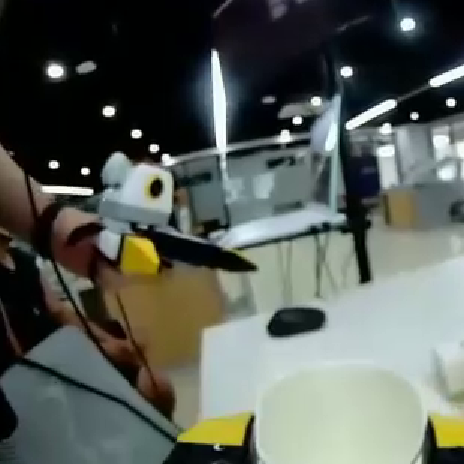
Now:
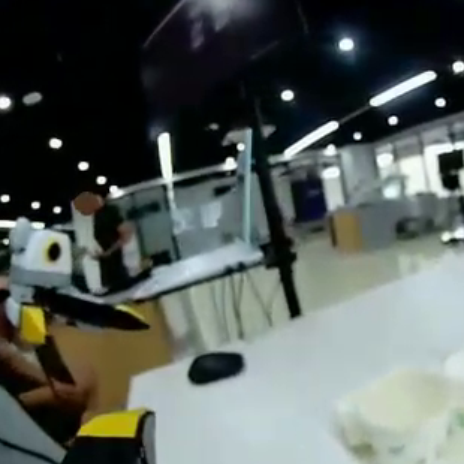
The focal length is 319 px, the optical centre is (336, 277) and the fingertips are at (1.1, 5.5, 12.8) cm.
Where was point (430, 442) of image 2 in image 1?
out of view
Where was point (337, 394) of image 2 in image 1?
[425, 349]
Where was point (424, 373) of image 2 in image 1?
out of view
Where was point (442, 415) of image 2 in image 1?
out of view
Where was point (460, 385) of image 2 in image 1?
out of view
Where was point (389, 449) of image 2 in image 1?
out of view
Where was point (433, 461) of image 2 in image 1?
out of view
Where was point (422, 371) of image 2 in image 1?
out of view
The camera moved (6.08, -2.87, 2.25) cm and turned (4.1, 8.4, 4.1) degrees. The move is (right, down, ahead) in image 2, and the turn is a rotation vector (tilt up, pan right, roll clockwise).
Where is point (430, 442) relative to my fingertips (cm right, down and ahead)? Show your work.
In image 1: out of view, so can't triangulate
Depth: about 19.4 cm
Right of the camera: about 6.5 cm
Down from the camera: about 11.5 cm
From the fingertips = (right, down, depth) - fingertips = (6.5, 11.5, 19.4) - (1.1, 5.5, 12.8) = (5.4, 6.0, 6.6) cm
Would the fingertips close on that exact spot? no
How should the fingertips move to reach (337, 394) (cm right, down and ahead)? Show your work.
In image 1: (425, 349)
Lens distortion: too large to triangulate
Depth: about 37.1 cm
Right of the camera: about 0.1 cm
Down from the camera: about 14.3 cm
From the fingertips = (right, down, depth) - fingertips = (0.1, 14.3, 37.1) - (1.1, 5.5, 12.8) = (-1.0, 8.8, 24.3) cm
Would the fingertips close on that exact spot? no
